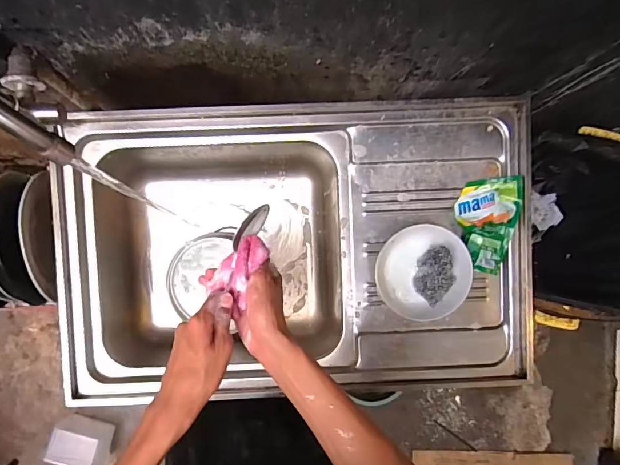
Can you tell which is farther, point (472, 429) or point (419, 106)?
point (472, 429)

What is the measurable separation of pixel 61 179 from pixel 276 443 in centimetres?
52.6

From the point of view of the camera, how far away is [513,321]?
2.214ft

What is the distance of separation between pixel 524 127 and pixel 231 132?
479 millimetres

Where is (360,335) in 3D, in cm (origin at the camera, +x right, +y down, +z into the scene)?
(8.4, 17.8, 67.2)

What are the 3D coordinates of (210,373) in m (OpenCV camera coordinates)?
(-0.103, 0.146, 0.386)

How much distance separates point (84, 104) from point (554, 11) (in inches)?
26.58

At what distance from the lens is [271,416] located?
2.019 ft

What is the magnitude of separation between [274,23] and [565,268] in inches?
40.24

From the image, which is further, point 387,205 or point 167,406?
point 387,205

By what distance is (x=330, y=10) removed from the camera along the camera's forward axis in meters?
0.505

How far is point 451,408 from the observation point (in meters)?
1.392

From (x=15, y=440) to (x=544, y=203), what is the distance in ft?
6.188

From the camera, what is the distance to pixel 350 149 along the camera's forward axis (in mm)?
681

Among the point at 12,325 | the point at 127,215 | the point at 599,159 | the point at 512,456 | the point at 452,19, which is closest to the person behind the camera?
the point at 452,19

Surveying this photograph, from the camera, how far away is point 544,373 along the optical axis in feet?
4.667

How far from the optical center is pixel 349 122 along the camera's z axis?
67.7 centimetres

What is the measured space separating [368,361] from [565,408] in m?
1.155

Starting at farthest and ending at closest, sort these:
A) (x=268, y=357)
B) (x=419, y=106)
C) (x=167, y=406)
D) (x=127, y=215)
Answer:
(x=127, y=215) > (x=419, y=106) > (x=268, y=357) > (x=167, y=406)

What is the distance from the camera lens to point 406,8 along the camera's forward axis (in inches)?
20.19

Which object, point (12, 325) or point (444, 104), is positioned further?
point (12, 325)

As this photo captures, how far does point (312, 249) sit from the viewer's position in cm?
82.9

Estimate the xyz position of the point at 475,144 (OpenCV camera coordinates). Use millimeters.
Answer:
(269, -142, 695)
